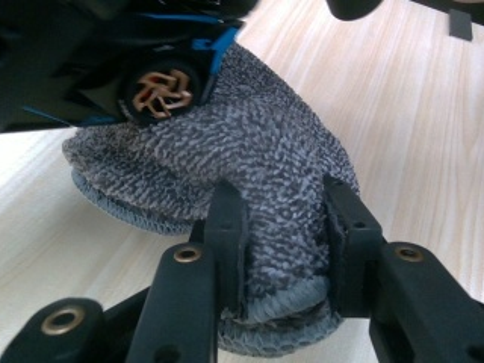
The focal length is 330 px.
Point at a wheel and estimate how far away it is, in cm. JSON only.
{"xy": [162, 86], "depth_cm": 8.7}
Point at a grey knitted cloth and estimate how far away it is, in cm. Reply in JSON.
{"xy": [253, 139], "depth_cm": 9.0}
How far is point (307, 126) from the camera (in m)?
0.10
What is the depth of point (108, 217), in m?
0.17
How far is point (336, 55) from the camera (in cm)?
26.2
